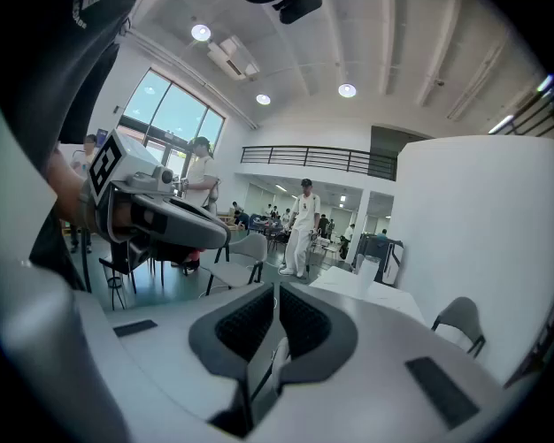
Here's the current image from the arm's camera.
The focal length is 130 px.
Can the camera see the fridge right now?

No

Where in the image can you see any table?

(384, 294)

Which has the larger depth value, pixel (216, 274) or pixel (227, 118)?

Pixel (227, 118)

What's the depth to pixel (340, 119)?

About 3.81 m

